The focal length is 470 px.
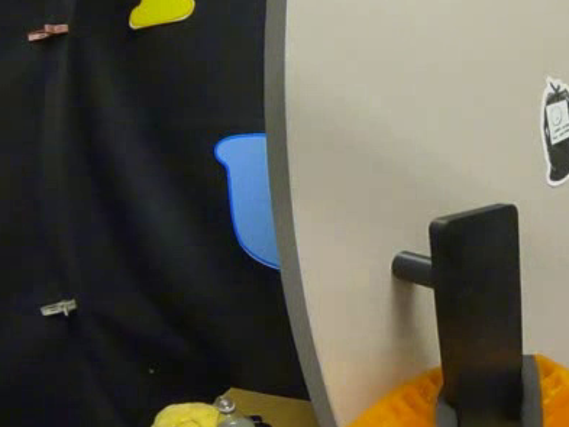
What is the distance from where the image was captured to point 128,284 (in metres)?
1.028

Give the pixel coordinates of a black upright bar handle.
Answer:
(477, 287)

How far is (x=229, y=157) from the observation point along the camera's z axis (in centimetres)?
92.0

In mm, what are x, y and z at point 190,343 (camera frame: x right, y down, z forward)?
(-234, 324, 1024)

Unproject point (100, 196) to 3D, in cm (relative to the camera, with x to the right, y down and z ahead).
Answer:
(-42.1, -2.9, 100.9)

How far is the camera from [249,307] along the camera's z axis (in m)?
0.958

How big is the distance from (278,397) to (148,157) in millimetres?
623

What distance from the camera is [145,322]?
1.026 m

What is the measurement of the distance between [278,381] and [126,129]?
0.668 m

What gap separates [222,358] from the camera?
101.0 centimetres

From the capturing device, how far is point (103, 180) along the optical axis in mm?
999

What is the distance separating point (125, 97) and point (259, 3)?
36.9 centimetres

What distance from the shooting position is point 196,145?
94.8 cm

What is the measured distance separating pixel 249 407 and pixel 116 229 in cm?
49.9

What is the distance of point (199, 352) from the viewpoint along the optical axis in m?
1.023
